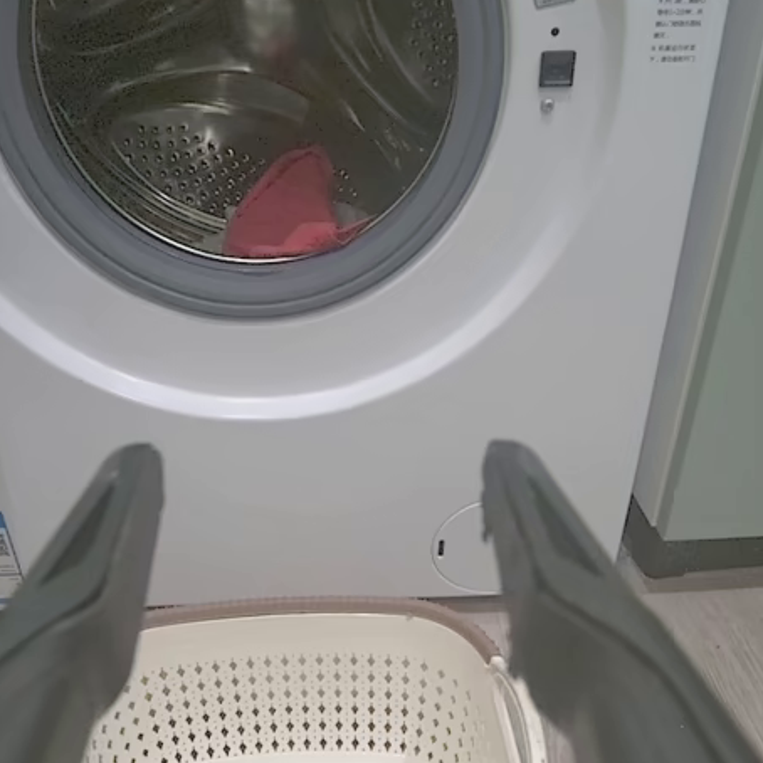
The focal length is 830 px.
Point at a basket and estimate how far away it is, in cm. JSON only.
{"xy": [301, 696], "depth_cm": 61.7}
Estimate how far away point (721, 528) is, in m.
0.724
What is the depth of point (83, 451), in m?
0.656
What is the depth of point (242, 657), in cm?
60.2
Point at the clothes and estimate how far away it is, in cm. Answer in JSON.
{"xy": [284, 209], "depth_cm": 74.9}
